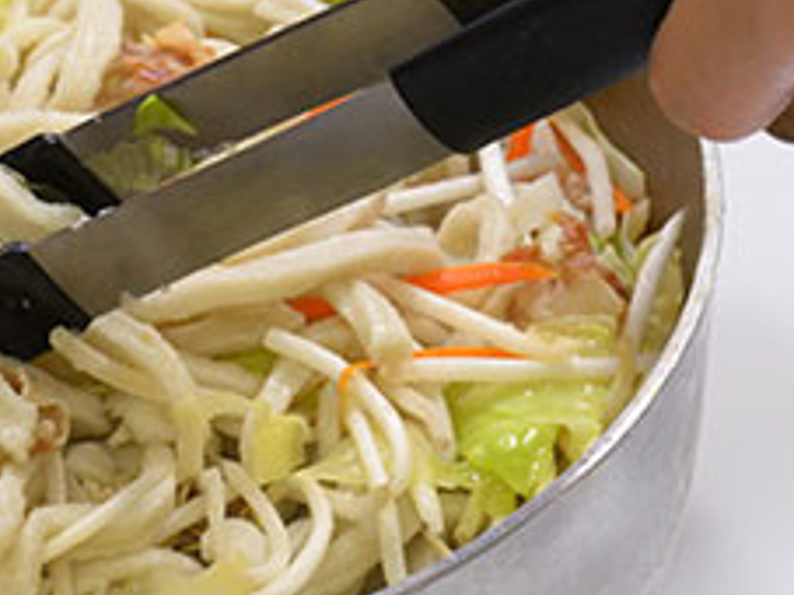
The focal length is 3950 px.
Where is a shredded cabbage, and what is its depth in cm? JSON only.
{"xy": [526, 428], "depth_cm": 66.4}
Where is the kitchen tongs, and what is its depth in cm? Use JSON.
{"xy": [351, 99], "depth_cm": 62.6}
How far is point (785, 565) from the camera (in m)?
0.706
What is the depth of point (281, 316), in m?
0.684
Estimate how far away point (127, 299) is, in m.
0.663
